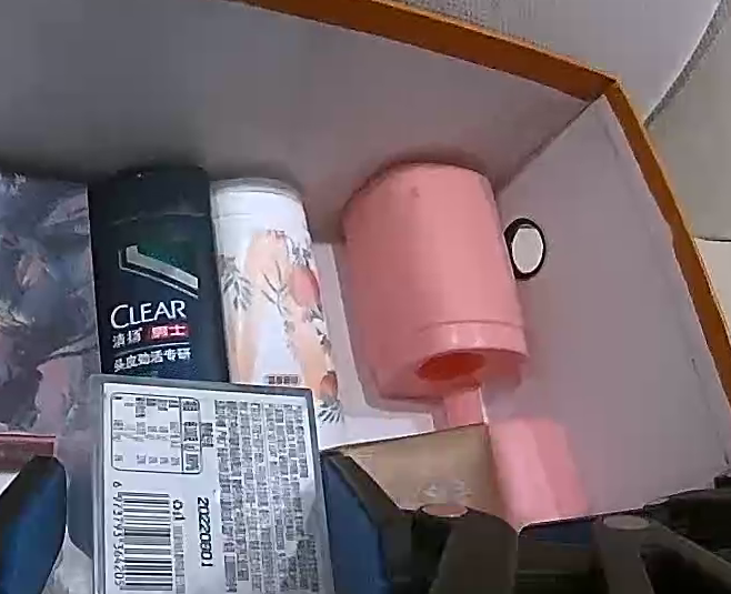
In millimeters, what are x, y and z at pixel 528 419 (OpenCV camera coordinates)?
(57, 42, 286)

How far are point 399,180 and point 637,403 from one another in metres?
0.114

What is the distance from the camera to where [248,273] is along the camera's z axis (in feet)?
0.867

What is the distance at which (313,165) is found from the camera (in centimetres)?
28.2

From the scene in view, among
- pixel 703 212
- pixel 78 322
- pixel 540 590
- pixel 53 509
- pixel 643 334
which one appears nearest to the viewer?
pixel 540 590

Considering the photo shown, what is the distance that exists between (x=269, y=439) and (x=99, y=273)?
0.113m

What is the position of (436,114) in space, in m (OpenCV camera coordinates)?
(0.024, -0.060, 0.273)

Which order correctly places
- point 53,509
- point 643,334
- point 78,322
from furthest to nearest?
point 643,334 → point 78,322 → point 53,509

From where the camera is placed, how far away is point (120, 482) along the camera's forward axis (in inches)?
5.12

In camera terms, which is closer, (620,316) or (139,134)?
(139,134)

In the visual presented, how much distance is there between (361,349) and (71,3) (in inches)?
6.55

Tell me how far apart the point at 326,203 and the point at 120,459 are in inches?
7.29

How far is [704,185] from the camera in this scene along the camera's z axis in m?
0.500

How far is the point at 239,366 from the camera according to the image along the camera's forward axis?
10.06 inches

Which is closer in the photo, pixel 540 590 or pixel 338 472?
pixel 540 590

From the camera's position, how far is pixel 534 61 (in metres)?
0.260

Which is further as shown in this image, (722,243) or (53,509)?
(722,243)

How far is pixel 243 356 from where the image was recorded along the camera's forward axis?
25.7 cm

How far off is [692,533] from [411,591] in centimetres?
13.3

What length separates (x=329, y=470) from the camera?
0.144 metres

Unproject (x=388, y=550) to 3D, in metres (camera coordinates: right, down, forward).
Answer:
(0.004, 0.033, 0.107)

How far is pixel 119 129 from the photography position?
23.4cm

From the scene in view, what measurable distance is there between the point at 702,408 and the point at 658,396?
0.019m
